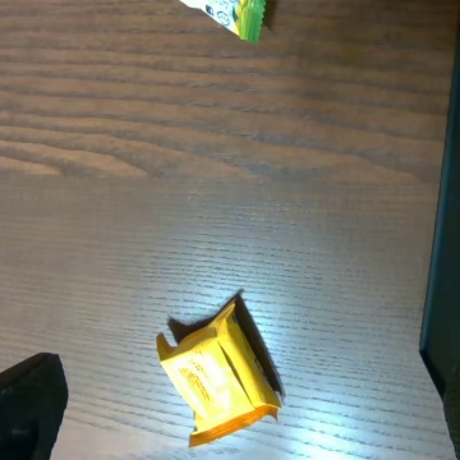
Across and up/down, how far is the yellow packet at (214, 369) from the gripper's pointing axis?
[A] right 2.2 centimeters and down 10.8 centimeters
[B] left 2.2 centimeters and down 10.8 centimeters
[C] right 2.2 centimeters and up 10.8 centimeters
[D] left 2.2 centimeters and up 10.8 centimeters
[B] left 2.2 centimeters and down 10.8 centimeters
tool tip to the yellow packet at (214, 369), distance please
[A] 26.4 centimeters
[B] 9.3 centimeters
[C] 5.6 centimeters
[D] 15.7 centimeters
[D] 15.7 centimeters
